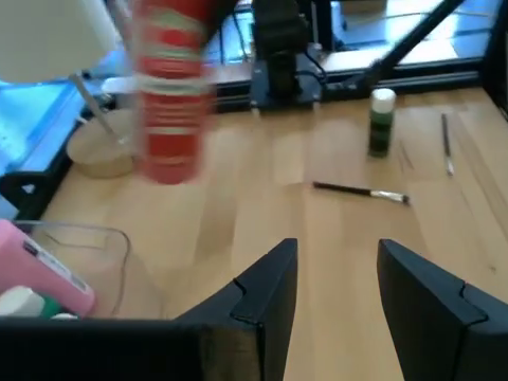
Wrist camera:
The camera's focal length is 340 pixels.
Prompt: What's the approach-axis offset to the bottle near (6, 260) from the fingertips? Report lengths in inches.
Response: ~6 inches.

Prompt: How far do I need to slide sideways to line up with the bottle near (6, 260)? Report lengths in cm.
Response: 26 centimetres to the left.

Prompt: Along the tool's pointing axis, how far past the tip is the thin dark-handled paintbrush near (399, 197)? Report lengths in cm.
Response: ~33 centimetres.

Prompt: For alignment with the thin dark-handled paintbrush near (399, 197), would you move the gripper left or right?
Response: Right.

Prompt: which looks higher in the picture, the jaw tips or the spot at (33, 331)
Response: The jaw tips.

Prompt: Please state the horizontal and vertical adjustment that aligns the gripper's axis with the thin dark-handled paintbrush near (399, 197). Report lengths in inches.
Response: 4 inches to the right, 4 inches down.

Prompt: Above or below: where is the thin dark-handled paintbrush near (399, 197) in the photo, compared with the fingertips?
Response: Above.

